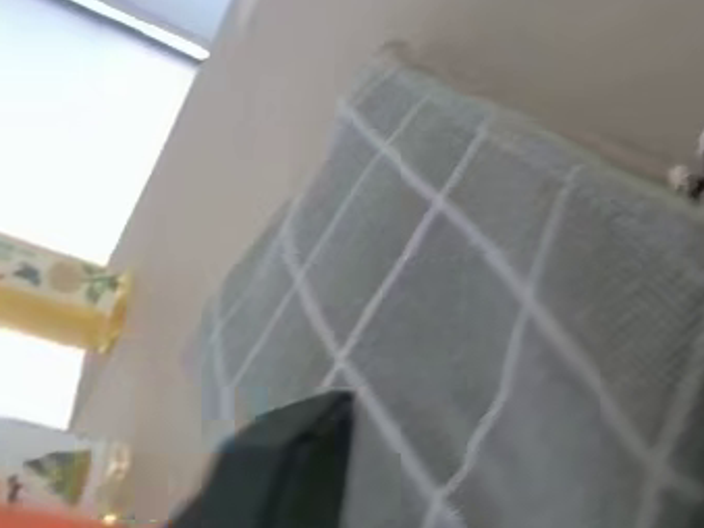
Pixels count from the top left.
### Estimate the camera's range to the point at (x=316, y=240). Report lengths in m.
roughly 0.229 meters

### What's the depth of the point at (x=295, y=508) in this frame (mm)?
roughly 75 millimeters

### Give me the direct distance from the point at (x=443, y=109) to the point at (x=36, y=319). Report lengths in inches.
roughly 21.4 inches

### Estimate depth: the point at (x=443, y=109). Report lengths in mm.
roughly 183 millimeters

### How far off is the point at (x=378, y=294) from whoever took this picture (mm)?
roughly 181 millimeters

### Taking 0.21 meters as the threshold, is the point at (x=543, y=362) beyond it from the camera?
no

